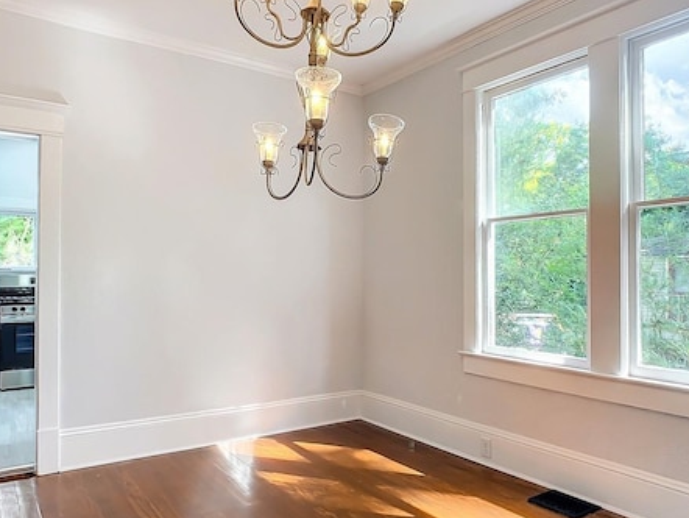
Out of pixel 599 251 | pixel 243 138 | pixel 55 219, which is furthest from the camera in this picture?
pixel 243 138

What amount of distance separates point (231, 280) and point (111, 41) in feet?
6.11

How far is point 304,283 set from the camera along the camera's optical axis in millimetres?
4617

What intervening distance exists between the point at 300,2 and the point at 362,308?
2.58m

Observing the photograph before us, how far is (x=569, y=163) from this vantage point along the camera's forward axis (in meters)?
3.26

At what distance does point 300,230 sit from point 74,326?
1850 millimetres

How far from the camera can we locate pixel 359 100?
496cm

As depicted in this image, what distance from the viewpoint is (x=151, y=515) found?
2.90m

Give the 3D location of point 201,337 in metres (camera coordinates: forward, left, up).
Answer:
(4.11, 1.08, -0.60)

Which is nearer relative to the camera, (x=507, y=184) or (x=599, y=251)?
(x=599, y=251)

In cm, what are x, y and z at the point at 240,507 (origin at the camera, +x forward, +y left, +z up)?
(298, 57, -138)

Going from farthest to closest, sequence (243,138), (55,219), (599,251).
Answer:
(243,138) → (55,219) → (599,251)

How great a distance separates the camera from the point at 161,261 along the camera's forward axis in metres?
3.95

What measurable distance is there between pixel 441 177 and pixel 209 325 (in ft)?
6.87

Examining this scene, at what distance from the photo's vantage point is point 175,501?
3076mm

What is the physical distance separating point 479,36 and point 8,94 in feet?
10.1

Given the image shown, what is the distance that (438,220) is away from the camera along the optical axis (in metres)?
4.09

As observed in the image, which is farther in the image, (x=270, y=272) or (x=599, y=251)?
(x=270, y=272)

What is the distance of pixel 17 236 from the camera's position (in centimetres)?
679

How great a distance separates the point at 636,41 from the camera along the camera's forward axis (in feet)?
9.55

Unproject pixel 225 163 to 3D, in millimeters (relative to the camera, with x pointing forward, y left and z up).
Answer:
(4218, 918, 738)

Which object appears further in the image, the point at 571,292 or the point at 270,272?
the point at 270,272

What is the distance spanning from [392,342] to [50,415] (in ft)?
8.34
